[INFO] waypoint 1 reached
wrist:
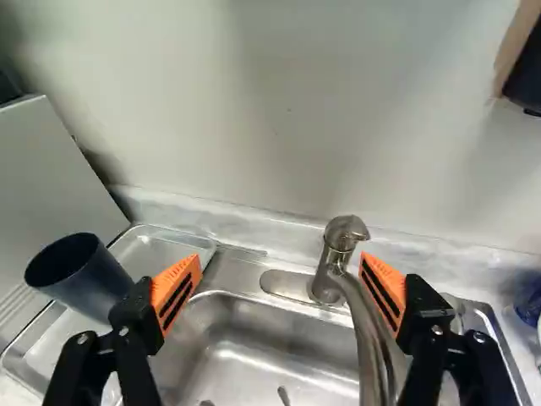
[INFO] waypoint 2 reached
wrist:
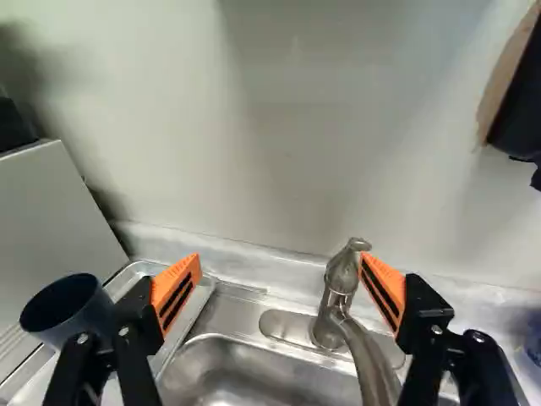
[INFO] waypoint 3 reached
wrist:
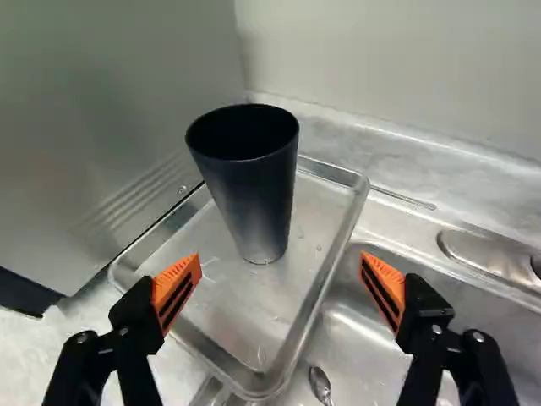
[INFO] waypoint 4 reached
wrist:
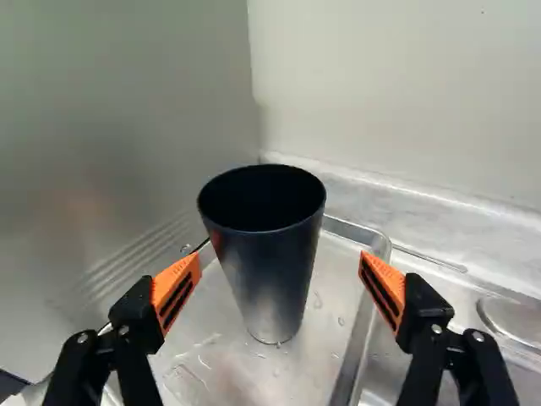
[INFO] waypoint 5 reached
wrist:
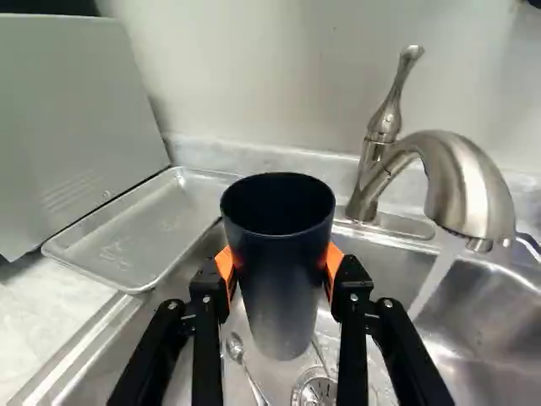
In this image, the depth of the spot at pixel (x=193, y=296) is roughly 12.1cm.
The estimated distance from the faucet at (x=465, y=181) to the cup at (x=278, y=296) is 15.1cm.
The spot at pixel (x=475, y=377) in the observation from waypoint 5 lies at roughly 33.5cm from the camera.
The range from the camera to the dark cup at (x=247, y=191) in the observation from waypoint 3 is 15.7cm.
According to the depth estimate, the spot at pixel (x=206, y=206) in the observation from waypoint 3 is 31.8cm from the camera.
